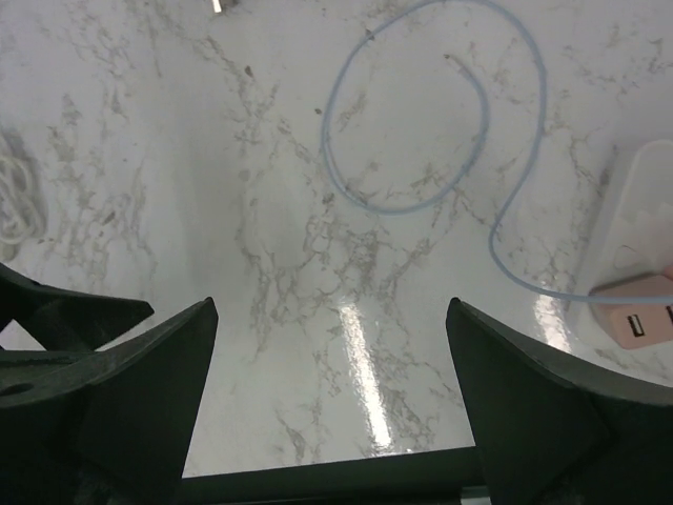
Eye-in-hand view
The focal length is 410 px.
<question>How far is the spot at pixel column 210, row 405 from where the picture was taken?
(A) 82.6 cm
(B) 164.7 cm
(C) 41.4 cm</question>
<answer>C</answer>
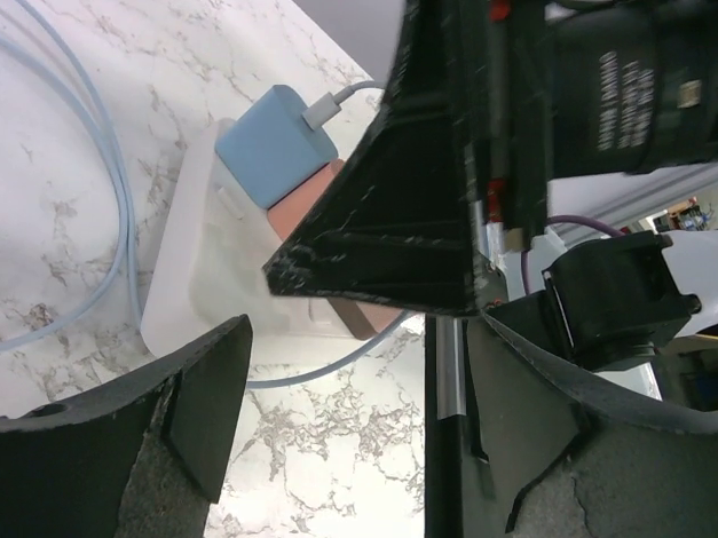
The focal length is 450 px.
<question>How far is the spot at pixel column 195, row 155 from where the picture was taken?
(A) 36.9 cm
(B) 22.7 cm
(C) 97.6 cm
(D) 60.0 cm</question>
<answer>B</answer>
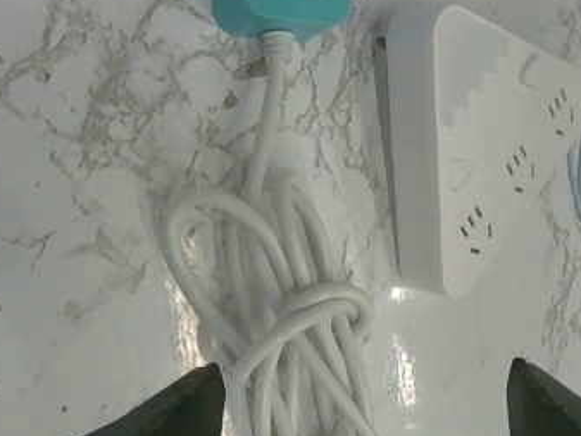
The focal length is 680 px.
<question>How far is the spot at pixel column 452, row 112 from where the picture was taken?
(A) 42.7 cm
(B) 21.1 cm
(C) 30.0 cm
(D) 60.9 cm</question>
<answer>C</answer>
